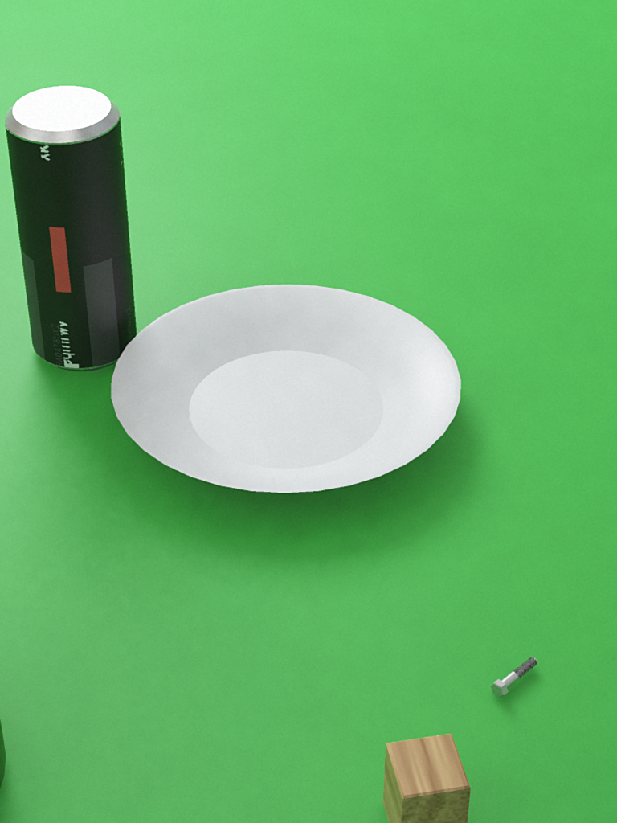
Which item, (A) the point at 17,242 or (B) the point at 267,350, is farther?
(A) the point at 17,242

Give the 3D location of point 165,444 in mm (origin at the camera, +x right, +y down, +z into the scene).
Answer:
(-66, 15, 738)

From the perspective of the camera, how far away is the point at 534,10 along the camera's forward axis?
1.161m

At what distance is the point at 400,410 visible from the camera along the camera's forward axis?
770mm

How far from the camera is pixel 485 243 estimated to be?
907 mm

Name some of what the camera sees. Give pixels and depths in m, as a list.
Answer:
- can [72, 225]: 0.753 m
- plate [285, 388]: 0.791 m

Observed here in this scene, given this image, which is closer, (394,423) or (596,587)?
(596,587)

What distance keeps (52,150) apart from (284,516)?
19.6 centimetres

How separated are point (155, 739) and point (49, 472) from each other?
0.563ft

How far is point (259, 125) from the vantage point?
101.8 centimetres

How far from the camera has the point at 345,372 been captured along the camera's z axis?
2.629 feet

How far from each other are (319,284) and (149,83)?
268mm

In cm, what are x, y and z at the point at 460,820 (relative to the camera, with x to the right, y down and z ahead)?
(5.4, 14.4, 56.8)

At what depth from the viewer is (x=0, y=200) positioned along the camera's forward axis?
0.943 metres

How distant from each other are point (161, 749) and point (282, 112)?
52.9 cm

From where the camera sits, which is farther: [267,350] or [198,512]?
[267,350]

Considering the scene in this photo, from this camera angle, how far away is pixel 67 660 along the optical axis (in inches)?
25.64

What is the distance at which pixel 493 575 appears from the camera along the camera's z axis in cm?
69.1
